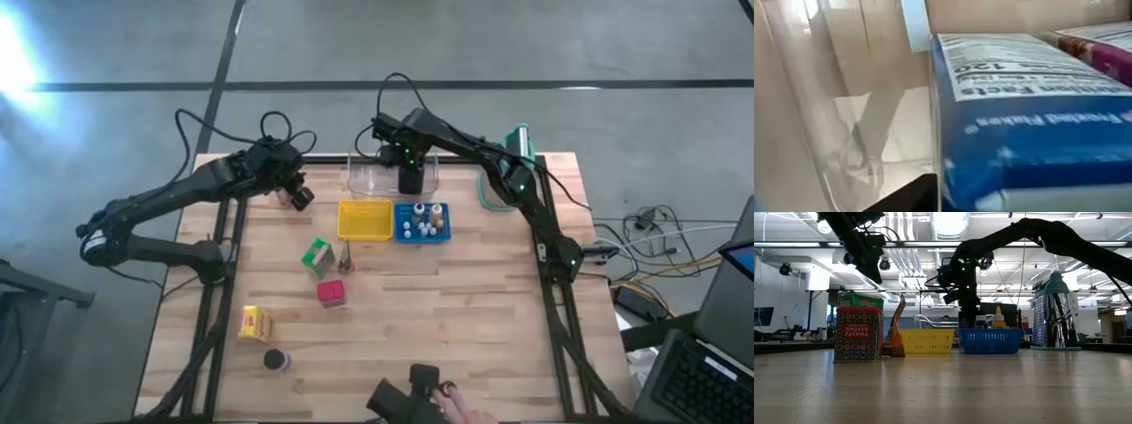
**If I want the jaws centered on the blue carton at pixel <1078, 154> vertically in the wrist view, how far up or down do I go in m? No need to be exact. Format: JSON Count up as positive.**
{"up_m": 0.03}

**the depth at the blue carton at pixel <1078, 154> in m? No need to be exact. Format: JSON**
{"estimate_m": 0.05}

